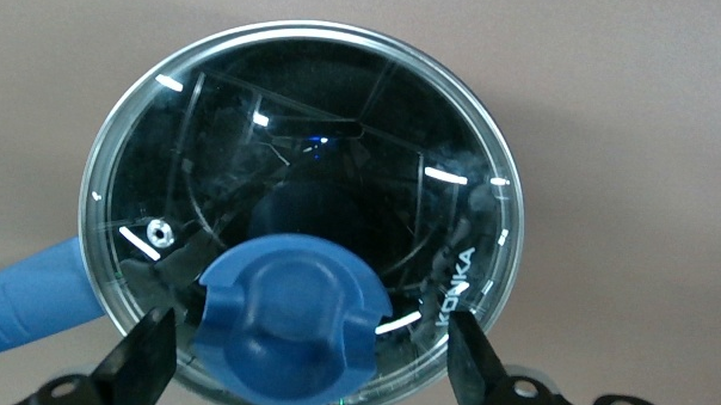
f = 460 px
Which way should someone move the blue handle at pixel [18, 300] so it appears centred left-to-right in the photo, with the camera unchanged? Answer: right
in this photo, which way does the blue knob at pixel [291, 317] have to slide to end up at the blue handle at pixel [18, 300]: right or left? Answer: left
